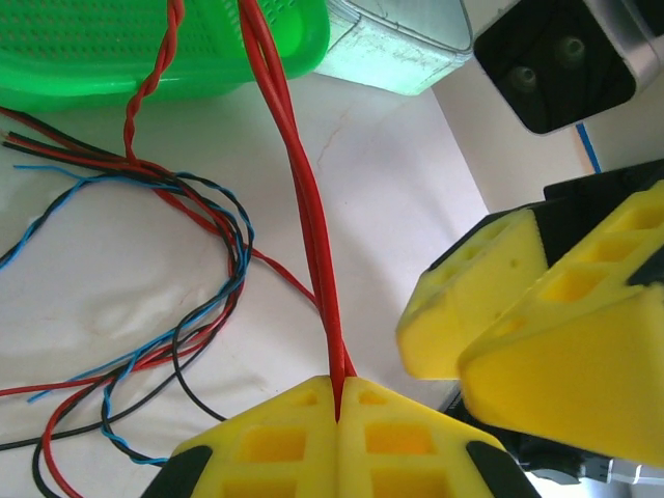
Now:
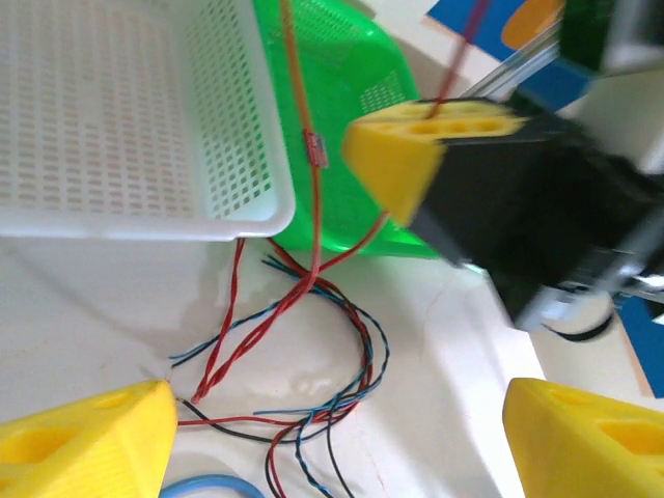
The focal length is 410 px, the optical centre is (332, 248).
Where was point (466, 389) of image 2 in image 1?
[388, 250]
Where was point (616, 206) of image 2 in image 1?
moved
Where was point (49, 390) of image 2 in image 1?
out of view
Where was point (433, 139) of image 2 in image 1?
out of view
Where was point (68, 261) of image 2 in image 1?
out of view
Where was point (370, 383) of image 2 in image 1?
[240, 283]
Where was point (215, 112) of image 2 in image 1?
out of view
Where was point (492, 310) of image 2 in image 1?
[416, 139]
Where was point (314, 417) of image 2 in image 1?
[141, 360]
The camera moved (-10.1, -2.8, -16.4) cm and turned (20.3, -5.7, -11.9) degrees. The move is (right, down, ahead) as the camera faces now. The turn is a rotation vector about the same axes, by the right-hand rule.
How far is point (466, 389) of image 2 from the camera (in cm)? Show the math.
In image 1: (388, 250)
Lens distortion: small
Without the rotation = (388, 250) rotated by (-20.3, 5.7, 11.9) degrees = (418, 420)
Disparity in x = 418 - 466 = -48 px
Pixels from centre = 418 - 332 = 86 px
Depth = (focal length × move right - pixels from centre × move ahead) / disparity = (410 × (-10.1) - 86 × (-16.4)) / (-48) = (-4141 - (-1410.4)) / (-48) = -2730.6 / (-48) = 56.9 cm
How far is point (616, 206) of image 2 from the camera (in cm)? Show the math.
In image 1: it moved, so can't triangulate
Depth by eye ≈ 13.2 cm
